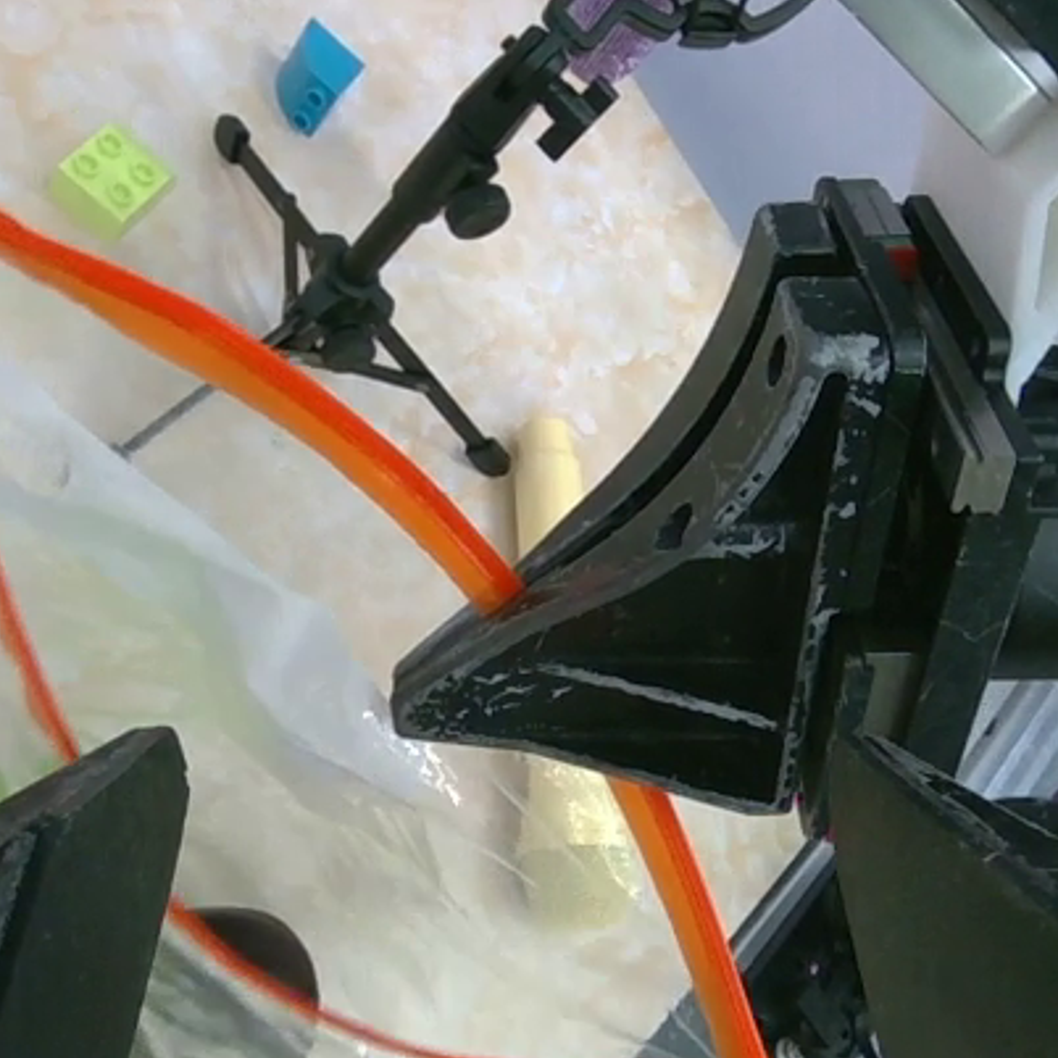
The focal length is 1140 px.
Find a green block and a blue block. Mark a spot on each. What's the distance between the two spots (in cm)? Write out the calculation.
Green block: pixel (111, 177), depth ≈ 45.2 cm
Blue block: pixel (319, 67), depth ≈ 51.9 cm
Offset in the image plane ≈ 10.5 cm
Depth offset = 51.9 - 45.2 = 6.7 cm
Straight-line distance = √(offset in the image plane² + depth offset²) = √(10.5² + 6.7²) = 12.5 cm
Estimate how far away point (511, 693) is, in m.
0.22
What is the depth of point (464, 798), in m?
0.48
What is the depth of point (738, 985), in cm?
23.7
